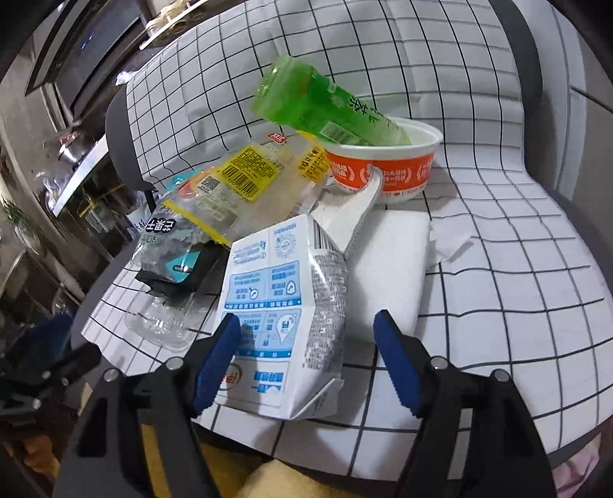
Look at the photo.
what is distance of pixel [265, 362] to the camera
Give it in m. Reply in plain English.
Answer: The range from the camera to pixel [265, 362] is 0.098 metres.
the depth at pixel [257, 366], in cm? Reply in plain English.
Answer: Pixel [257, 366] is at a depth of 9.9 centimetres.
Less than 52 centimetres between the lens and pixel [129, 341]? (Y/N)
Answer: Y
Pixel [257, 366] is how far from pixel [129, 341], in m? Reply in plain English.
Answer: Measured in 3D, the distance from pixel [129, 341] to pixel [257, 366] is 0.220 metres.
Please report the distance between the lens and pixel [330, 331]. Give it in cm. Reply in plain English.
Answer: Pixel [330, 331] sits 9.7 centimetres from the camera.
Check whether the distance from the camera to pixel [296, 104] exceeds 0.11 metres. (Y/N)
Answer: Y
